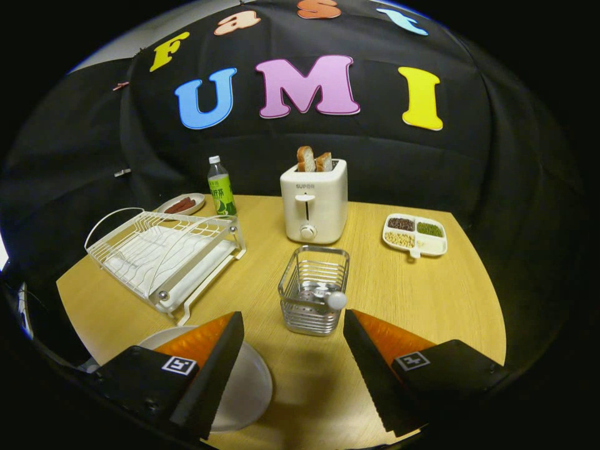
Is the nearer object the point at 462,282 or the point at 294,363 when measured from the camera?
the point at 294,363

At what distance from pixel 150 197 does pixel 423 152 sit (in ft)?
4.38

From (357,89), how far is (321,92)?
0.396 feet

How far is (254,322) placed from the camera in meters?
0.27

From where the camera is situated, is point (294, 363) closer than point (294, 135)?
Yes

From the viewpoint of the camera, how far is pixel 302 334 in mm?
243

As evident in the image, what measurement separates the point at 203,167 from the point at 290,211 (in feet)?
2.00

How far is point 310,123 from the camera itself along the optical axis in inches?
23.96

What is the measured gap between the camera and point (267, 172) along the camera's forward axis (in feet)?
2.43

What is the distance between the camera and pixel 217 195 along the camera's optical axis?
51.7 centimetres

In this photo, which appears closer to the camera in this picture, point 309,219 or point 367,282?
point 367,282

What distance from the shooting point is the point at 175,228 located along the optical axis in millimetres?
539

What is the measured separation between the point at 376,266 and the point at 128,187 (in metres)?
1.26

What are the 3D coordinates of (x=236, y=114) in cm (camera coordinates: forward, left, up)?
(62.7, 23.0, 47.5)

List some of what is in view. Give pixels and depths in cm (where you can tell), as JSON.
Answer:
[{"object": "wire basket", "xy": [314, 289]}, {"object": "small dish", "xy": [181, 204], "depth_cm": 68.0}, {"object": "wooden table", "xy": [452, 300], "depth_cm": 25.3}]

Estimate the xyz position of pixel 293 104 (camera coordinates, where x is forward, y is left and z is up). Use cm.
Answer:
(57.5, 1.9, 46.8)

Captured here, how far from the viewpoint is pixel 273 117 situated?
61.4cm

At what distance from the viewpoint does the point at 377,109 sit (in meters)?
0.54
